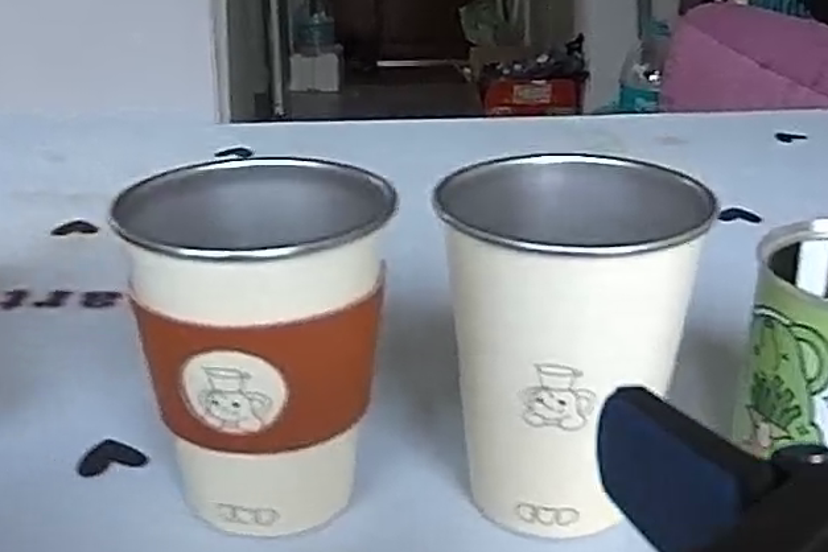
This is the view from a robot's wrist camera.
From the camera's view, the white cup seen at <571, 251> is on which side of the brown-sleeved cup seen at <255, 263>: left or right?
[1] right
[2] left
1

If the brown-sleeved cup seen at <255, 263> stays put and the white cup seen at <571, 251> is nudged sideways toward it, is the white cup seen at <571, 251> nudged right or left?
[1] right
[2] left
2

